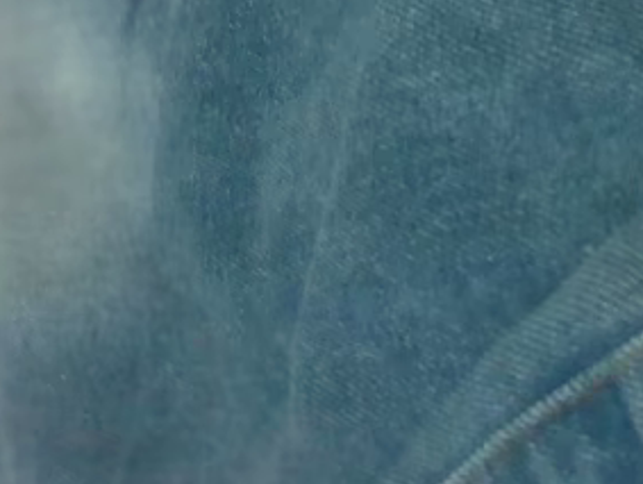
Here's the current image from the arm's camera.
- In this image, which is closer: point x=296, y=244 or point x=121, y=189?
- Point x=296, y=244
- In this image, which is closer: point x=448, y=207 or point x=273, y=210?
- Point x=448, y=207
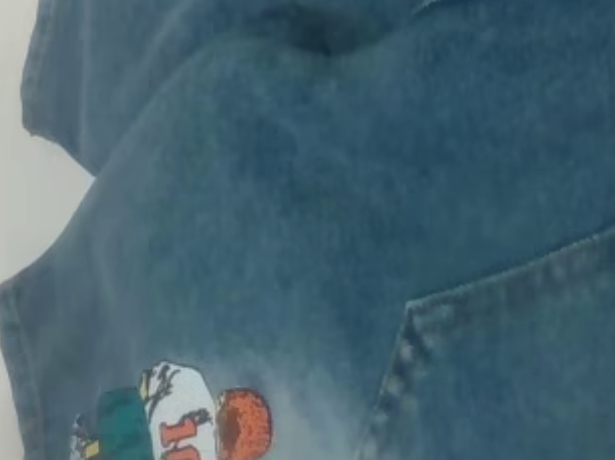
- In this image, which is closer: point x=445, y=211 or point x=131, y=280?
- Point x=445, y=211
- In this image, which is closer: point x=65, y=31 or point x=17, y=230?
- Point x=65, y=31
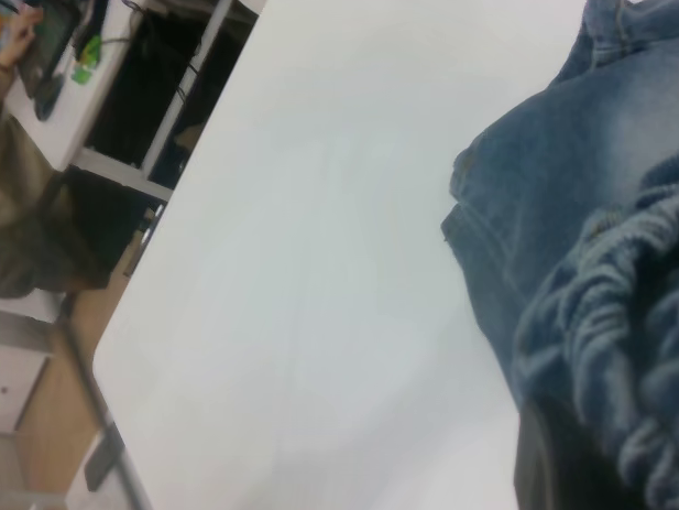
- In this image, which is closer: the person seen at x=24, y=210 or point x=440, y=497?
- Point x=440, y=497
- In this image, which is closer: point x=21, y=394 or point x=488, y=241?
- Point x=488, y=241
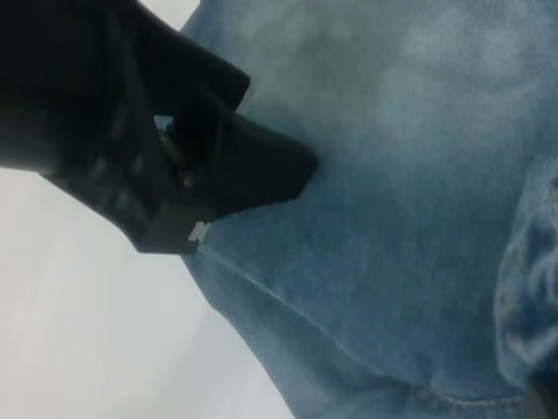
- In this image, which is closer: point x=198, y=363 or point x=40, y=192?
- Point x=198, y=363
- In this image, which is closer: point x=321, y=70 or point x=83, y=301?
- Point x=321, y=70
